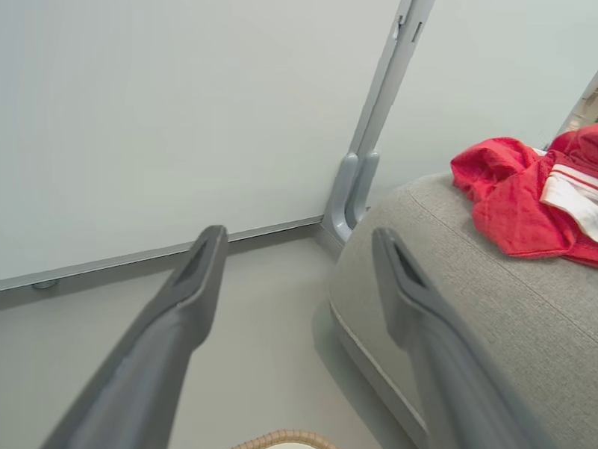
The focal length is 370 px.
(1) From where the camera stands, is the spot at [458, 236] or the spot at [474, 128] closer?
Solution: Of the spot at [458, 236] and the spot at [474, 128], nearest the camera position is the spot at [458, 236].
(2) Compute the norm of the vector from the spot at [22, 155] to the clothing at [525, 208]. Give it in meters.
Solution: From the spot at [22, 155] to the clothing at [525, 208] it is 0.573 m.
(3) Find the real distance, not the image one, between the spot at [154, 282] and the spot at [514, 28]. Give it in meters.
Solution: As the crow flies, the spot at [154, 282] to the spot at [514, 28] is 0.945 m.
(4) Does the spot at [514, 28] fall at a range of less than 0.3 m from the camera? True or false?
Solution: False
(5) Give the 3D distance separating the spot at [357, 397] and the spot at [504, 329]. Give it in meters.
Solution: The distance from the spot at [357, 397] to the spot at [504, 329] is 0.297 m.
